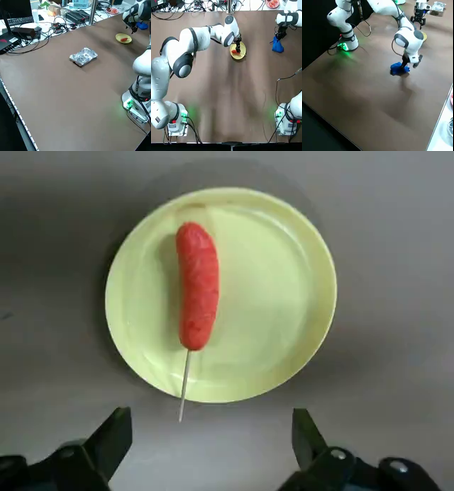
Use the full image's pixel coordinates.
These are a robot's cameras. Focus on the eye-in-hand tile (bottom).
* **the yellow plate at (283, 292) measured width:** 17.9 centimeters
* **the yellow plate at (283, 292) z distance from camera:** 23.6 centimeters
